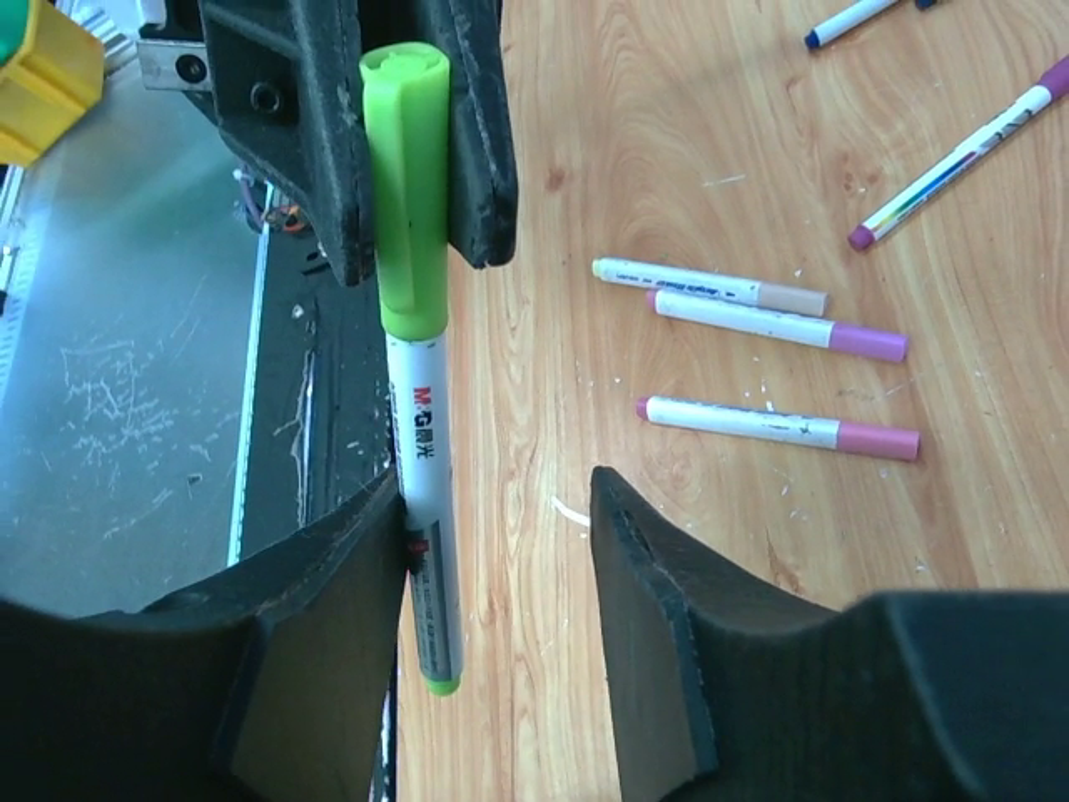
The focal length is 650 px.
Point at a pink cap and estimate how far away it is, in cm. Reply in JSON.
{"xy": [859, 438], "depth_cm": 27.4}
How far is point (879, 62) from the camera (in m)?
0.332
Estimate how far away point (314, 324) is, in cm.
45.5
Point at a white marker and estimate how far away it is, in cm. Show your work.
Position in the image: (618, 271)
Endpoints: (594, 268), (825, 304)
Size in the image = √((825 - 594)² + (304 - 268)²) = 234 px
Actual size ≈ 12.0 cm
Distance = focal length × actual size / size in the image = 650 × 12.0 / 234 = 33.3 cm
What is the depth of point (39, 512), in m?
0.535
